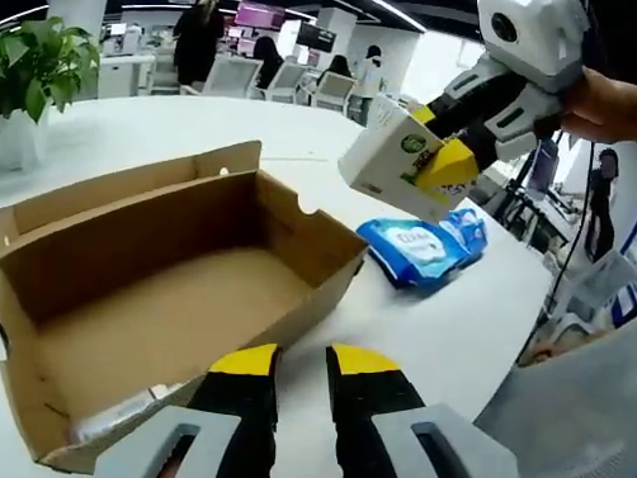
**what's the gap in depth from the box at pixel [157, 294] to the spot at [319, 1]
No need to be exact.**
165 inches

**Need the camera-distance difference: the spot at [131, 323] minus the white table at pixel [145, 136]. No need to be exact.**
-11 inches

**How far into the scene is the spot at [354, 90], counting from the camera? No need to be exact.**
124 inches

